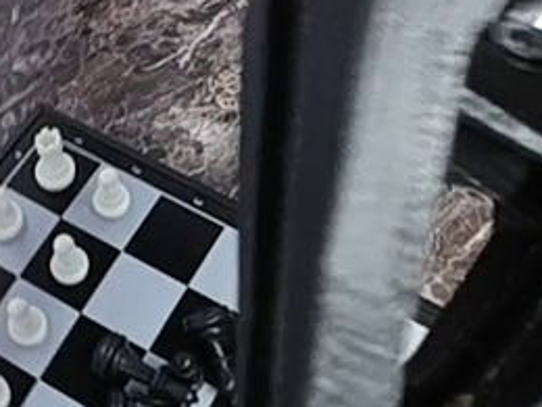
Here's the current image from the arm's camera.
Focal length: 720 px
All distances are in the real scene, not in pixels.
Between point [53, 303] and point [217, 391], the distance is 0.075 m.
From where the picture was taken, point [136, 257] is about 0.291 m away.
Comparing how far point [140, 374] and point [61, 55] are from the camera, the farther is point [61, 55].
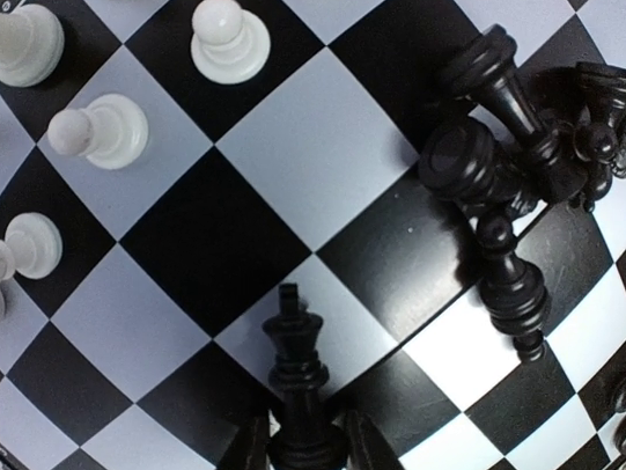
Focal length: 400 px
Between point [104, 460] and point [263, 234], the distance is 0.088 m.
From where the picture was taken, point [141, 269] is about 0.085 m away.
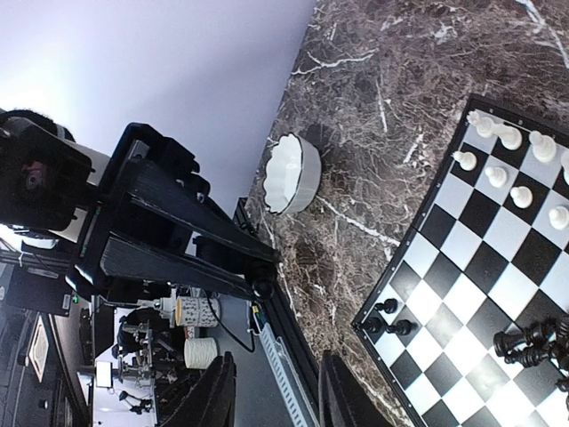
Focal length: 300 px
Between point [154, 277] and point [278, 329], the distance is 0.436 m.
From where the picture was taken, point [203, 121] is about 0.676 m away.
